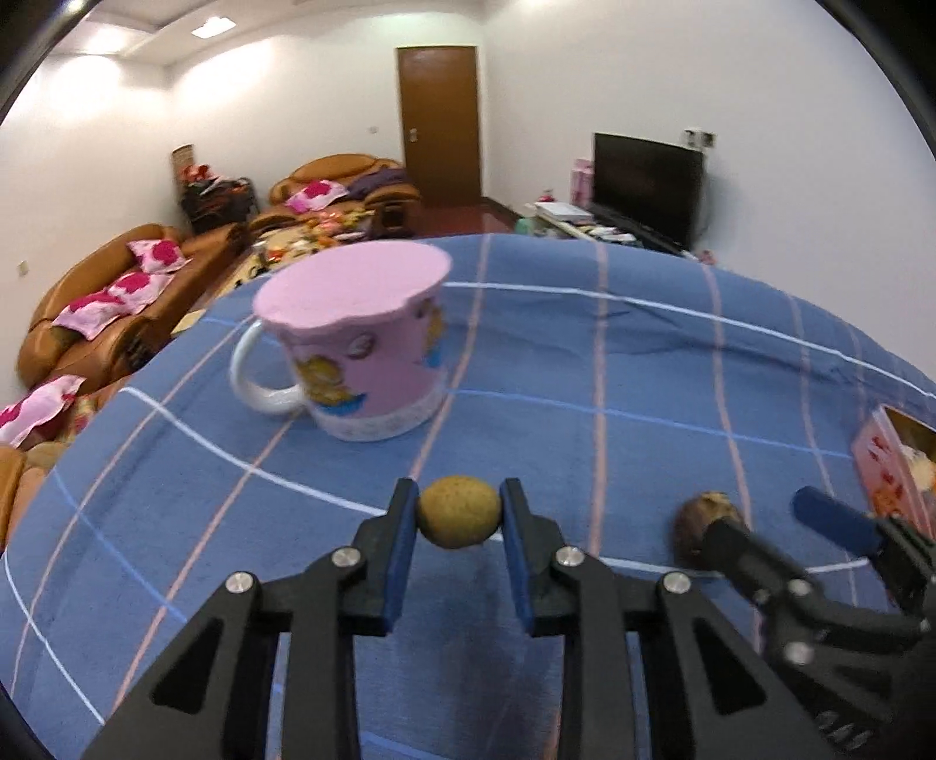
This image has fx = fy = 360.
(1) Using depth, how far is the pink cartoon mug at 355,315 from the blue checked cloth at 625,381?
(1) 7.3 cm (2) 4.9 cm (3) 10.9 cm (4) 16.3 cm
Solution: 4
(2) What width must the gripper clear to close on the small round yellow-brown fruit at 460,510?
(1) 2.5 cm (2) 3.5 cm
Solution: 1
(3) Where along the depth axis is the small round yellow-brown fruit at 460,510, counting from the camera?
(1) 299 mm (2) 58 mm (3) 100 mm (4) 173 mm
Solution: 3
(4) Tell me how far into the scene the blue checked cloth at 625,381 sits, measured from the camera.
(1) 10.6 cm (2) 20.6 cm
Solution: 2
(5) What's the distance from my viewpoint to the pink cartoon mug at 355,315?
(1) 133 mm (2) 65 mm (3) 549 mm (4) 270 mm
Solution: 1
